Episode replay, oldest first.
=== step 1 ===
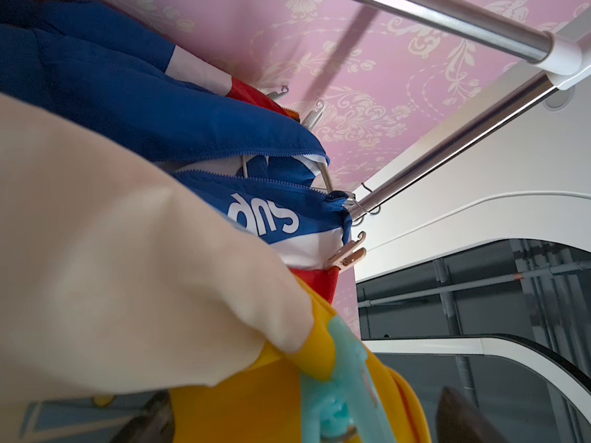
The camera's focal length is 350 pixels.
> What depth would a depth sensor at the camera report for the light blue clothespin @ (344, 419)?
Roughly 98mm
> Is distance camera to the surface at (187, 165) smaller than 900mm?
Yes
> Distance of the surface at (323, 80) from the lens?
Roughly 585mm
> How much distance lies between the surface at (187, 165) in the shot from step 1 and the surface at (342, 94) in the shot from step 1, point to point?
Roughly 331mm
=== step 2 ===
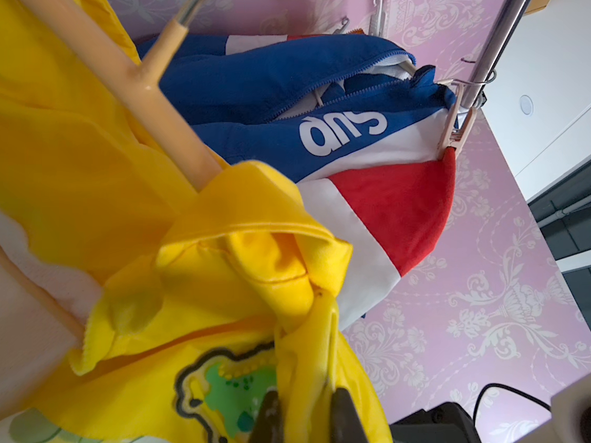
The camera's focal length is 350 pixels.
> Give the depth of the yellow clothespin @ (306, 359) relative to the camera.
Roughly 91mm
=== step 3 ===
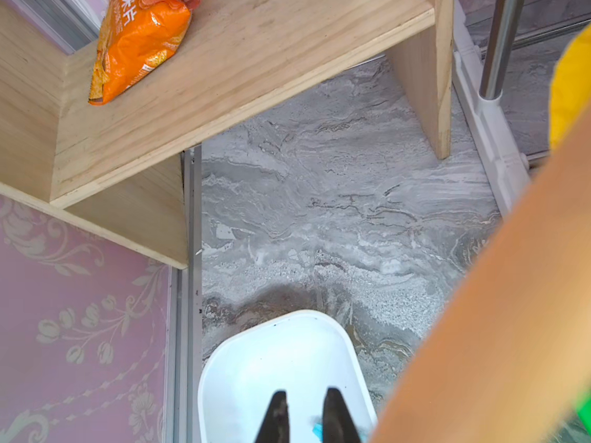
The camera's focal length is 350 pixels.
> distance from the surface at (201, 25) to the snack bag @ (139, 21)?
Roughly 69mm
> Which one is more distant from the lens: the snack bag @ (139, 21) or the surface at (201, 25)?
The surface at (201, 25)
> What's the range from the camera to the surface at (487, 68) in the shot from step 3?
Roughly 352mm
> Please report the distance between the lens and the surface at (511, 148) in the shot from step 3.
Roughly 369mm
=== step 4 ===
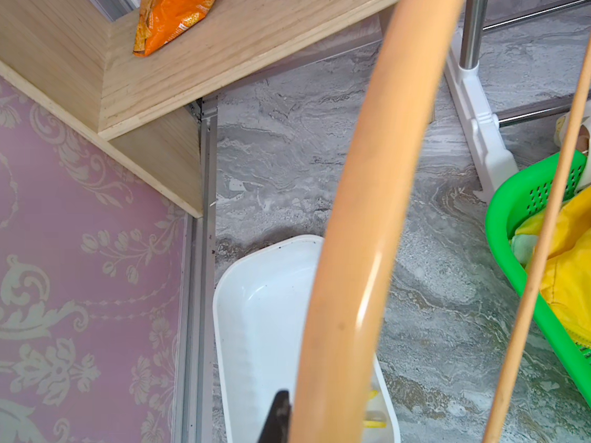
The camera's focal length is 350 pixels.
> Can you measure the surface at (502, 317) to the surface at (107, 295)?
Roughly 456mm
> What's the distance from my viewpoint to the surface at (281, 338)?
Roughly 449mm
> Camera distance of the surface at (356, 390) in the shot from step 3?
Roughly 375mm
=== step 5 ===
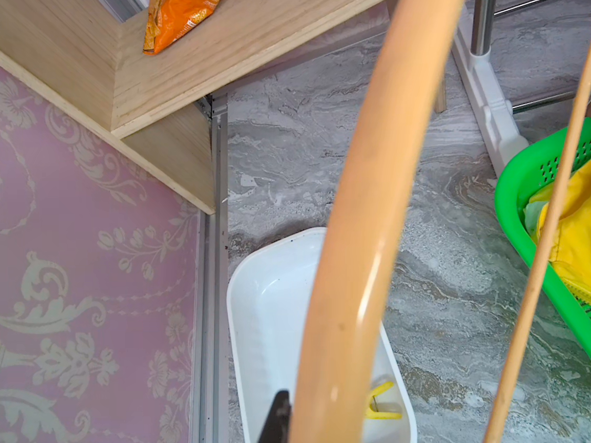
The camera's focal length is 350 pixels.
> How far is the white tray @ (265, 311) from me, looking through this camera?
Roughly 470mm
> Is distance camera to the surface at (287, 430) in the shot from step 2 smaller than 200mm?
Yes
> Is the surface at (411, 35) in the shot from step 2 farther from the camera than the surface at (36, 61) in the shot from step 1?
Yes
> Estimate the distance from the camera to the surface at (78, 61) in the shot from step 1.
Roughly 354mm
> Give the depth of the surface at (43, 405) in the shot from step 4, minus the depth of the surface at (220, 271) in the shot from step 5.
-203mm
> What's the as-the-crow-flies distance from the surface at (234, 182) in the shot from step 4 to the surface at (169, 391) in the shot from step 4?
Roughly 297mm
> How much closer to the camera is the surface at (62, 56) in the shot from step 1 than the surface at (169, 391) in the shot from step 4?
155mm
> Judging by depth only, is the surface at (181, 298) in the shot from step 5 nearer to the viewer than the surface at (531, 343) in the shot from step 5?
No
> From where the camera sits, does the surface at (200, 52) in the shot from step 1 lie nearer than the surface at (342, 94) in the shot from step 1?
Yes
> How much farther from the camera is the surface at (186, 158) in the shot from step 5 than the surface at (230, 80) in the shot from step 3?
249mm
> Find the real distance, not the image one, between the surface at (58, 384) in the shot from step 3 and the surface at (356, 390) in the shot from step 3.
Roughly 298mm
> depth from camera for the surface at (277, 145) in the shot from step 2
Roughly 322mm
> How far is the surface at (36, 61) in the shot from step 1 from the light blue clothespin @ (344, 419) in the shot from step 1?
Roughly 403mm
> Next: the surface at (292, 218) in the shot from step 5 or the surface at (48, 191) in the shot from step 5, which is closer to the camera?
The surface at (48, 191) in the shot from step 5
